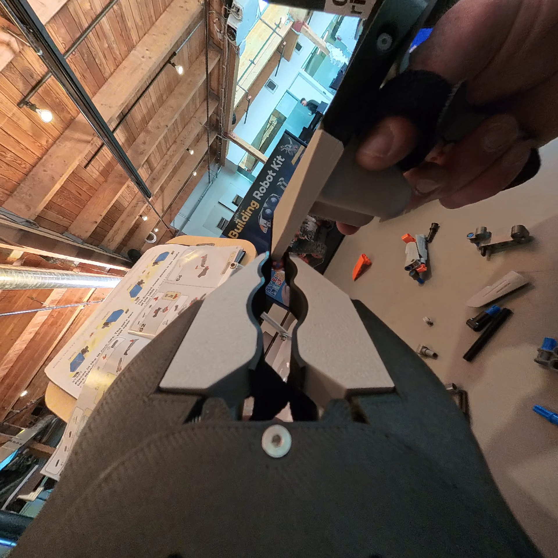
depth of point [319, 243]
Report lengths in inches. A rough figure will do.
around 20 in
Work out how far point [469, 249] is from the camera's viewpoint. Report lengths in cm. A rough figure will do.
around 23 cm
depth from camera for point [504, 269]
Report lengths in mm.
around 189 mm
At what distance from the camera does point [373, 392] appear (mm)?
around 63 mm
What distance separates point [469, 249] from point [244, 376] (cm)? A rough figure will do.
around 26 cm
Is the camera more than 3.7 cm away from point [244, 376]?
yes
